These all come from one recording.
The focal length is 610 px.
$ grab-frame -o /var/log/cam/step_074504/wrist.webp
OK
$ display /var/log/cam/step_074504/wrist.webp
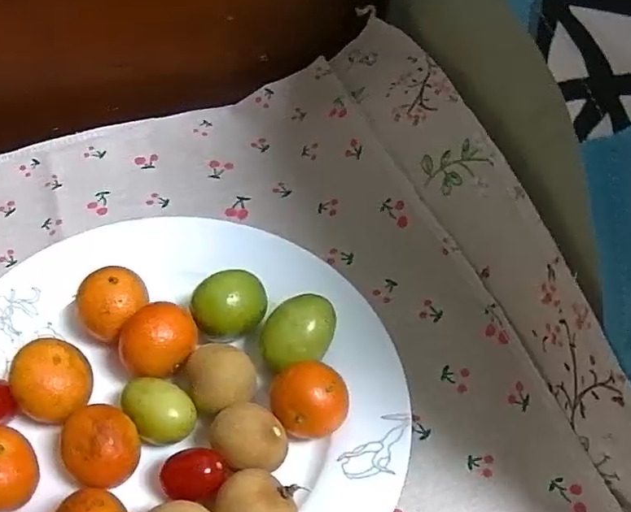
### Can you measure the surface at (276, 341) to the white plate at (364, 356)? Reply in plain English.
The surface at (276, 341) and the white plate at (364, 356) sit about 1.6 inches from each other.

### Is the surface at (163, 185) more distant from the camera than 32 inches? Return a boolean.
False

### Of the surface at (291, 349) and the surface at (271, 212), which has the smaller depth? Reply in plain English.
When the surface at (291, 349) and the surface at (271, 212) are compared by distance to the camera, the closer is the surface at (291, 349).

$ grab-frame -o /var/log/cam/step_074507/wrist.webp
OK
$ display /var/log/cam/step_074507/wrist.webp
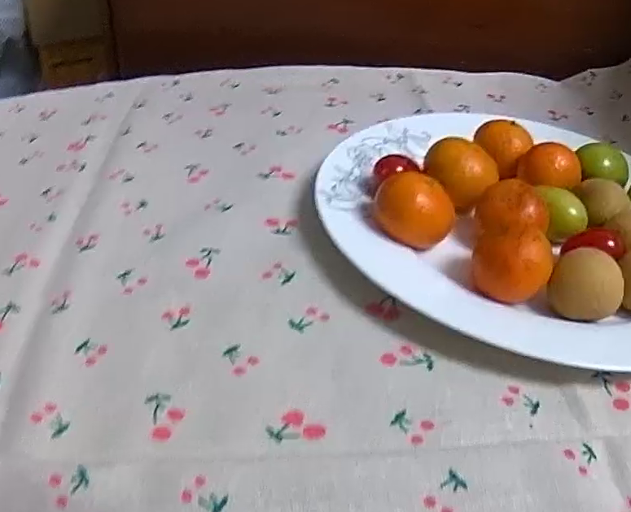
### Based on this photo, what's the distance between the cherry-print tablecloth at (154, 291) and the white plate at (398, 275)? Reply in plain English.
The direct distance between the cherry-print tablecloth at (154, 291) and the white plate at (398, 275) works out to 3.7 inches.

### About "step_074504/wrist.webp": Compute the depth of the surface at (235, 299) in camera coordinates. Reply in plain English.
In camera coordinates, the surface at (235, 299) has a depth of 9.7 inches.

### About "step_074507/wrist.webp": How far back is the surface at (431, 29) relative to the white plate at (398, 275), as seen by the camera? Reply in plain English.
Depth-wise, the surface at (431, 29) exceeds the white plate at (398, 275) by 8.7 inches.

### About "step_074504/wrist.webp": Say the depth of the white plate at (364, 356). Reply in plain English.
The white plate at (364, 356) sits 9.9 inches from the camera.

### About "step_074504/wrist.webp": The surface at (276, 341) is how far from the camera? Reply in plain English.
From where the picture was taken, the surface at (276, 341) is about 9.3 inches away.

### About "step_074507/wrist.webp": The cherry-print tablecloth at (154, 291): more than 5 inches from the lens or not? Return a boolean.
True

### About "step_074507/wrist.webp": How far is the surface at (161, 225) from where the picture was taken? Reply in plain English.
The estimated depth of the surface at (161, 225) from the camera is 10.6 inches.

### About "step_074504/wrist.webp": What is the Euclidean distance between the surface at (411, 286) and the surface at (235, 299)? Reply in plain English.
A straight line from the surface at (411, 286) to the surface at (235, 299) would be 3.4 inches long.

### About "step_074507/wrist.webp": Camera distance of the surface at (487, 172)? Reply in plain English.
The range from the camera to the surface at (487, 172) is 10.3 inches.

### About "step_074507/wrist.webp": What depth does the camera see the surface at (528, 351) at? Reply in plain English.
The surface at (528, 351) has a depth from the camera of 7.4 inches.

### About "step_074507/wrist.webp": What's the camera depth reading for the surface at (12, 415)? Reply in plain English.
The surface at (12, 415) lies at roughly 7.0 inches from the camera.

